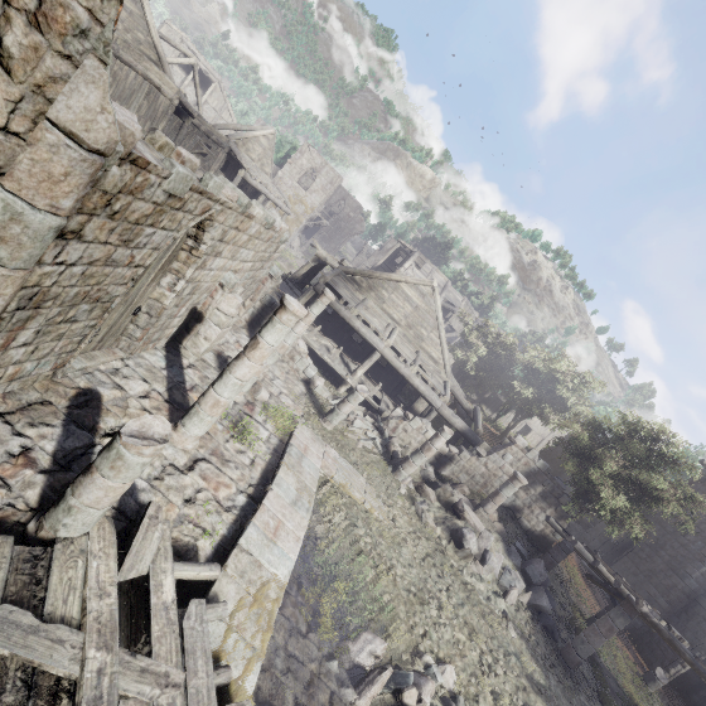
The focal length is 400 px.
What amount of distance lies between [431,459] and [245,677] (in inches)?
551

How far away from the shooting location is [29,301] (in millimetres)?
5275

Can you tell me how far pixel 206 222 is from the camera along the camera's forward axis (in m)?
7.98

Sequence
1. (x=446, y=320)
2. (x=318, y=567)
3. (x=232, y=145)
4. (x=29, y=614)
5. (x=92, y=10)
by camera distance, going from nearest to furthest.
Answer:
(x=92, y=10) → (x=29, y=614) → (x=318, y=567) → (x=232, y=145) → (x=446, y=320)

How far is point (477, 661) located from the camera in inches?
421

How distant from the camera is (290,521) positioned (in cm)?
893

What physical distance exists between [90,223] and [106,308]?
249 cm

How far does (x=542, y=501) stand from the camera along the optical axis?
18.8 meters

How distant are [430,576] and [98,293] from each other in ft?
37.7

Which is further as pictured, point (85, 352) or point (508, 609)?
point (508, 609)

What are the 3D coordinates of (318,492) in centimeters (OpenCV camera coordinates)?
(-104, 409, 1188)

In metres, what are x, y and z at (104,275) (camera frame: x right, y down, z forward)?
(-3.92, -1.22, 6.24)

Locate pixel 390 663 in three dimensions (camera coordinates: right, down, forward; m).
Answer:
(0.79, 6.67, 8.73)

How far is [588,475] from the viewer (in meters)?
18.7

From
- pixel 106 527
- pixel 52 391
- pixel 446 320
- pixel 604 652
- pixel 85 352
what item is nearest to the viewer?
pixel 106 527

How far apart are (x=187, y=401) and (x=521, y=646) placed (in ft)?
39.4

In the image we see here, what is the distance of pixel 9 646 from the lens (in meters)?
3.92

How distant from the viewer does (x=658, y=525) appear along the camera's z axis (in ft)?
76.7

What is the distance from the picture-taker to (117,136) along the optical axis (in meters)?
3.41

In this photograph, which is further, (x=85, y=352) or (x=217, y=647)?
(x=85, y=352)

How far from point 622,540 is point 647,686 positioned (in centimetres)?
908

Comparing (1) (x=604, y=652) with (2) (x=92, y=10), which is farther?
(1) (x=604, y=652)

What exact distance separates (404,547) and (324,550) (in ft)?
11.2
